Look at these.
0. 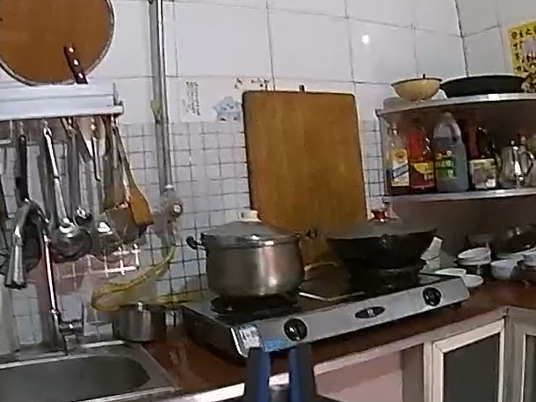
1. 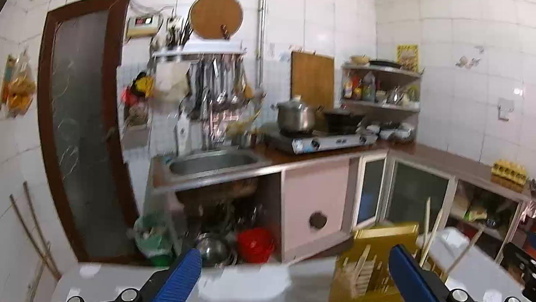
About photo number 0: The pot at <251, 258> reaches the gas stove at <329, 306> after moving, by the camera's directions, 18 cm right, 11 cm down and 0 cm back.
